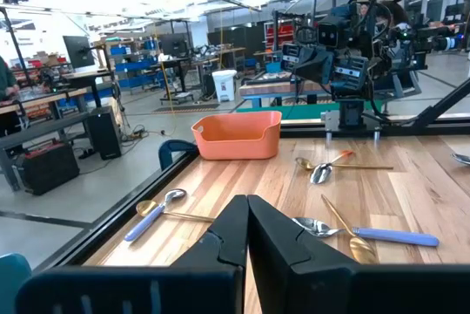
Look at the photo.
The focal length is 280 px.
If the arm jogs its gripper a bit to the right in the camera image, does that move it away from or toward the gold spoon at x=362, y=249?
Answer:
toward
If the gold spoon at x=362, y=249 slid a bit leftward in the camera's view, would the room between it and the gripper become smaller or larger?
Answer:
smaller
